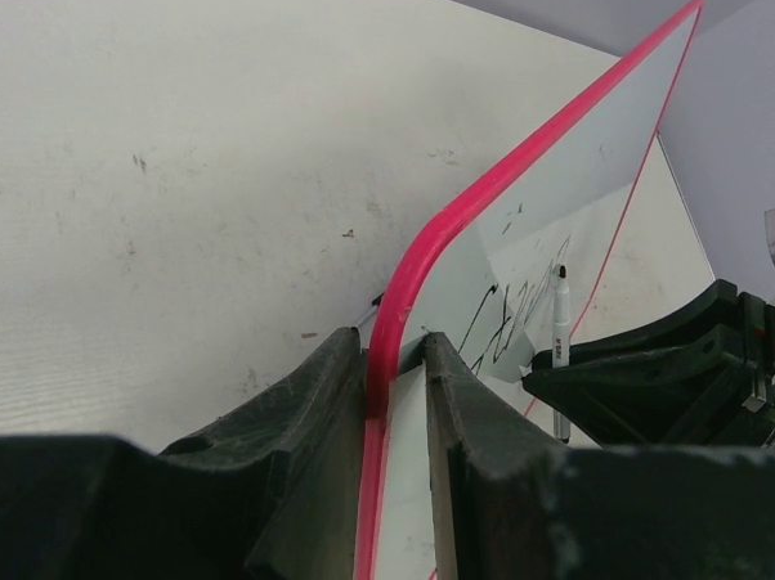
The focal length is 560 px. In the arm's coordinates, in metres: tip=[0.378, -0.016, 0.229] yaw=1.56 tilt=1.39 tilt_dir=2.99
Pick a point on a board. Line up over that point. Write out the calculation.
Board: at (443, 300)
Going straight down, the gripper lands at: (392, 341)
Gap right in the picture ≈ 0.004 m
Gap up in the picture ≈ 0.007 m
Picture right, in the arm's axes = (cos(yaw), sin(yaw)) = (cos(1.56), sin(1.56)) = (0.011, 1.000)
Picture up, in the arm's axes = (-sin(yaw), cos(yaw)) = (-1.000, 0.011)
Move = gap right * picture right + gap up * picture up = 0.004 * (0.011, 1.000) + 0.007 * (-1.000, 0.011) = (-0.007, 0.004) m
Target = tip + move = (0.378, -0.016) + (-0.007, 0.004) = (0.371, -0.012) m
Length of the move = sqrt((-0.007)^2 + 0.004^2) = 0.008 m
Lined up before the move (within 0.02 m)? 0.008 < 0.02, so yes
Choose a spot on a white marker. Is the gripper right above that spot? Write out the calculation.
White marker: at (560, 306)
Going straight down, the gripper lands at: (392, 341)
Gap right in the picture ≈ 0.159 m
Gap up in the picture ≈ 0.075 m
Picture right, in the arm's axes = (cos(yaw), sin(yaw)) = (cos(1.56), sin(1.56)) = (0.011, 1.000)
Picture up, in the arm's axes = (-sin(yaw), cos(yaw)) = (-1.000, 0.011)
Move = gap right * picture right + gap up * picture up = 0.159 * (0.011, 1.000) + 0.075 * (-1.000, 0.011) = (-0.073, 0.160) m
Target = tip + move = (0.378, -0.016) + (-0.073, 0.160) = (0.305, 0.144) m
Length of the move = sqrt((-0.073)^2 + 0.160^2) = 0.176 m
Lined up (within 0.02 m)? 0.176 >= 0.02, so no
